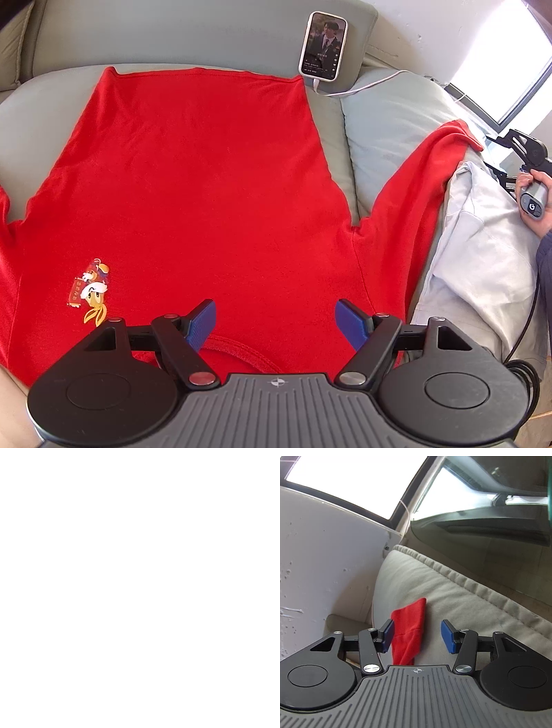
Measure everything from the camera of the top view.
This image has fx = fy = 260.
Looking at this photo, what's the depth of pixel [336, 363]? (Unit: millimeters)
around 190 mm
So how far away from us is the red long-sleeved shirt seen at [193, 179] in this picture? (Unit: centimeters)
around 26.0 cm
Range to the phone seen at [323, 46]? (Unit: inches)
around 15.9 in
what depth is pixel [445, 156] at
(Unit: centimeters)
around 31.0 cm
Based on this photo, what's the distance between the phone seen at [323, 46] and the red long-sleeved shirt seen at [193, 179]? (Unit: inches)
around 15.9 in
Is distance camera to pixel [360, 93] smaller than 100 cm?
yep
